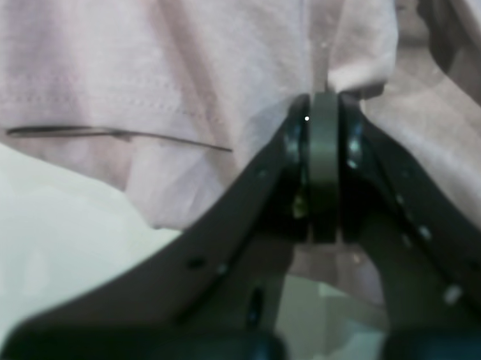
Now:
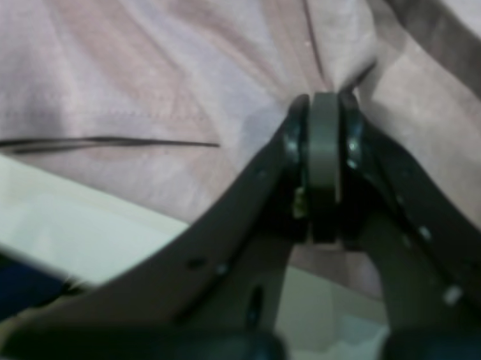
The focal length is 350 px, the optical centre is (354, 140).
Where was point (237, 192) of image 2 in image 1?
on the gripper
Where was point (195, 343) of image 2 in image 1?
on the gripper
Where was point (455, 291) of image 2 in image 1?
on the gripper
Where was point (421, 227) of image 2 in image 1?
on the gripper
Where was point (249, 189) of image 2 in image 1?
on the gripper
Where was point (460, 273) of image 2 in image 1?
on the gripper
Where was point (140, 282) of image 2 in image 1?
on the gripper
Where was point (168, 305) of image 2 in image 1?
on the gripper
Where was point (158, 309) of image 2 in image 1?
on the gripper
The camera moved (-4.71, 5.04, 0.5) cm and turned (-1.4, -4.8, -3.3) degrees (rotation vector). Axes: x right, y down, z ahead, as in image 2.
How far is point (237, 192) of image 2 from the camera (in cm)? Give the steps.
Same point in image 1: it moves with the camera, so can't triangulate
Estimated depth: about 7.6 cm
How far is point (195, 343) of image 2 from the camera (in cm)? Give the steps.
Same point in image 1: it moves with the camera, so can't triangulate
Estimated depth: about 3.6 cm
